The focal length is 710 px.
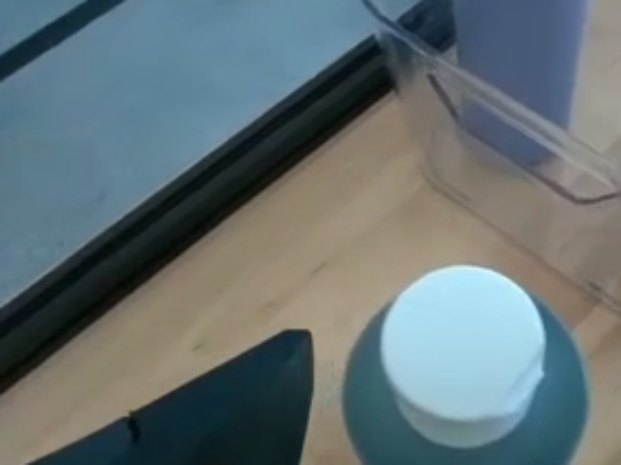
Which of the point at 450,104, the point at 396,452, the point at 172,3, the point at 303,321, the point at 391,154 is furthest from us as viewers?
the point at 172,3

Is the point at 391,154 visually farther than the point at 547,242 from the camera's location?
Yes

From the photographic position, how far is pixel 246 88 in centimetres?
152.1

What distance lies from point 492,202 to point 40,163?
137.3cm

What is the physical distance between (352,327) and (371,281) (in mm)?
22

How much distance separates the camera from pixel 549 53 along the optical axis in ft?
0.83

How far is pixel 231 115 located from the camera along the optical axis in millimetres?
1490

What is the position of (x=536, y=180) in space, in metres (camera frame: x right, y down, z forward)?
(0.077, -0.018, 0.234)

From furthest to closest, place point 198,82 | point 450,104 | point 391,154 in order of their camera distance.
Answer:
point 198,82
point 391,154
point 450,104

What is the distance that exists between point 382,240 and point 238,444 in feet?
0.77

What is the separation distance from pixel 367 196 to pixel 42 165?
4.300ft

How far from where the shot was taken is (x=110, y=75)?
1605 millimetres

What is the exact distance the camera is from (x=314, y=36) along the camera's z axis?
155.8cm

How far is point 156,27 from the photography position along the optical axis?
165.4 centimetres

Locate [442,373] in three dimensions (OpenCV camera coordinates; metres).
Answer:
(0.022, 0.023, 0.113)

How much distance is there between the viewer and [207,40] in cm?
160.9

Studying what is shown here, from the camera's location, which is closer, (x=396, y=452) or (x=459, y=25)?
(x=396, y=452)

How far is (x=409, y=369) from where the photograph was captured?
11.5 centimetres

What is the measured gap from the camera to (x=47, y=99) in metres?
1.60

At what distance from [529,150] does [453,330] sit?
12.0cm

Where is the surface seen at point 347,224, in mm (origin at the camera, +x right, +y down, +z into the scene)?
(18, -3, 319)

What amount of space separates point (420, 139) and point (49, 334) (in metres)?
0.17

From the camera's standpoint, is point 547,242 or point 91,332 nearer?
point 547,242
